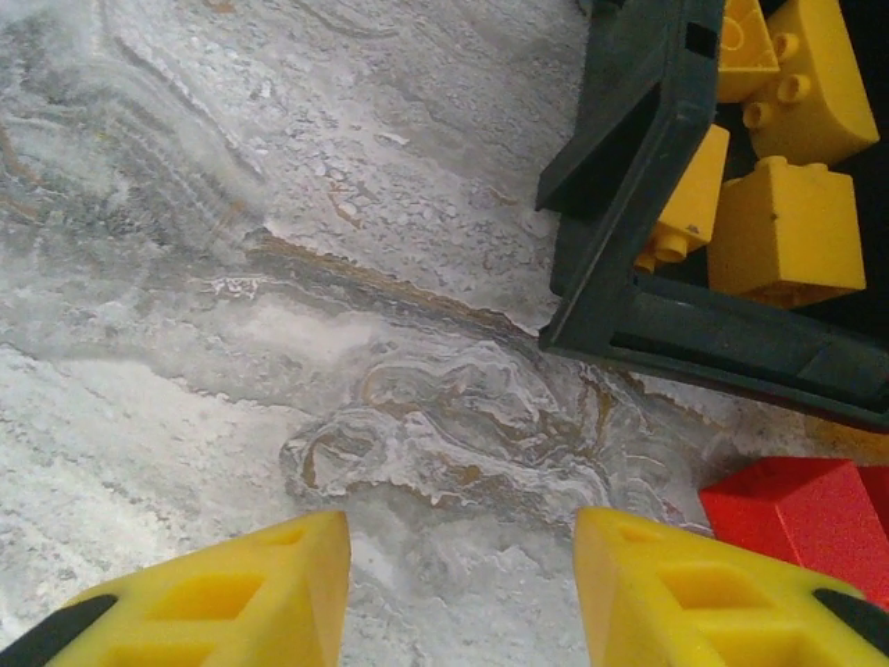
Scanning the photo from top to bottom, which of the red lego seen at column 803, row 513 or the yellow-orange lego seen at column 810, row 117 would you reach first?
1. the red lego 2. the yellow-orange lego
2.
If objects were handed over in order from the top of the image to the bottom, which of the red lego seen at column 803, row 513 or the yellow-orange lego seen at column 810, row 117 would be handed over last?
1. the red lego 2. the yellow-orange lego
1.
